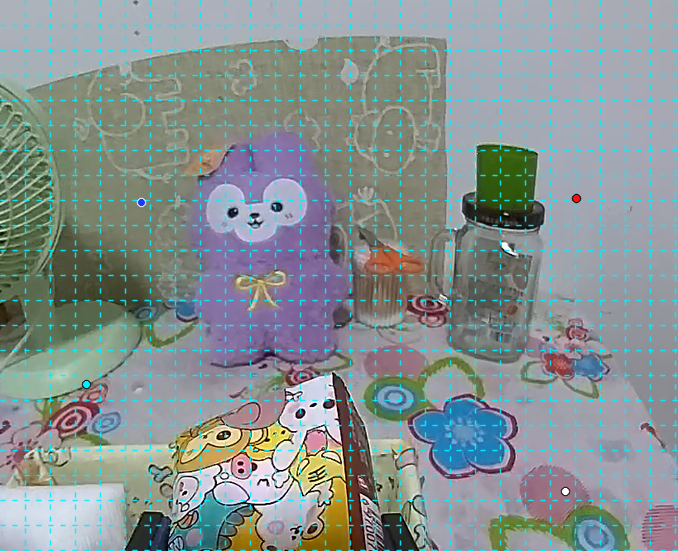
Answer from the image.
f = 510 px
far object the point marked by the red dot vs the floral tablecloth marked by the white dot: the point marked by the red dot
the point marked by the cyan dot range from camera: 43.3 centimeters
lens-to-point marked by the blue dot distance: 53.7 centimeters
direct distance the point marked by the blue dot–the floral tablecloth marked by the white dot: 49.8 centimeters
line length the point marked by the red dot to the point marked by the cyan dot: 55.0 centimeters
